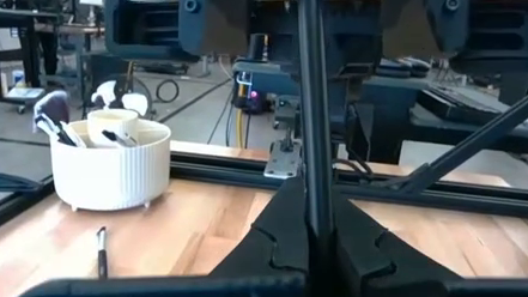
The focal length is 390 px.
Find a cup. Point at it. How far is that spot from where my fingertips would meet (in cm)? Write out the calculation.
Where the fingertips would meet: at (313, 198), depth ≈ 11.0 cm
Cup: at (115, 120), depth ≈ 48.3 cm
Ahead = object depth − fingertip depth = 48.3 − 11.0 = 37.3 cm
Right of the fingertips ≈ -21.3 cm
Down from the fingertips ≈ -3.2 cm
Total distance = √(ahead² + right² + down²) = √(37.3² + (-21.3)² + (-3.2)²) = 43.1 cm
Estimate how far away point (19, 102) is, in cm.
373.8
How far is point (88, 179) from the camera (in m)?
0.464
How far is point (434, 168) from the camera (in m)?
0.579
